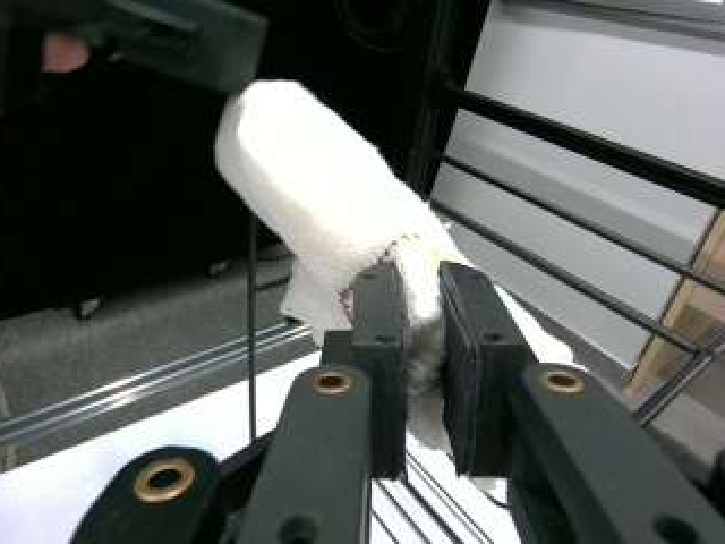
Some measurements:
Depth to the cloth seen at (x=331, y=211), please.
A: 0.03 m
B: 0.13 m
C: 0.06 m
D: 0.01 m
B

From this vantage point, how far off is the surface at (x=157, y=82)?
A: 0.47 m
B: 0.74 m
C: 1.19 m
C

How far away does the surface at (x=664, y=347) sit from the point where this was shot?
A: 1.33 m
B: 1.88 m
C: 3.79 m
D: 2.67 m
A

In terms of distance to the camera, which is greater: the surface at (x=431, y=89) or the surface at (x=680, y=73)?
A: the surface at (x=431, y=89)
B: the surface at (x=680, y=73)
A

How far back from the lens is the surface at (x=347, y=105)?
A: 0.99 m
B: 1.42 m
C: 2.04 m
B

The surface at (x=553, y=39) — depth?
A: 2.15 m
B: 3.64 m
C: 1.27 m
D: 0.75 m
C

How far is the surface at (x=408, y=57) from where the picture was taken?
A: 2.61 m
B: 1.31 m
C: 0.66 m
B

